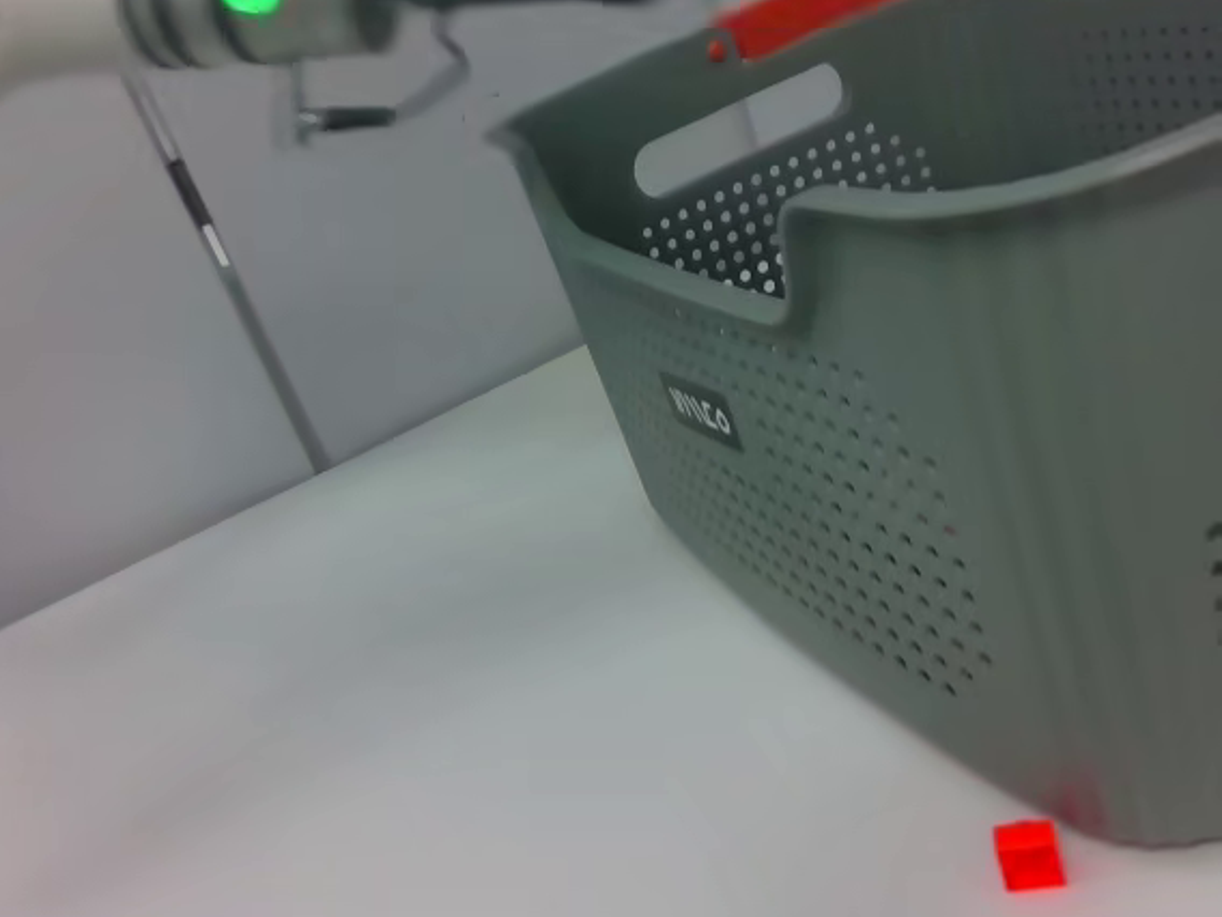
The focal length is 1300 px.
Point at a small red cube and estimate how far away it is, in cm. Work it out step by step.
Pixel: (1025, 853)
Edge pixels: (997, 861), (1061, 851)
Apparent size = sqrt((1061 - 997)^2 + (861 - 851)^2) = 65 px
Physical size: about 1.7 cm
Depth = focal length * physical size / apparent size = 1300 * 1.7 / 65 = 34.0 cm
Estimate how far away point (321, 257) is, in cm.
82.3
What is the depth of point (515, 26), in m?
0.822
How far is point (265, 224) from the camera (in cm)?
80.5
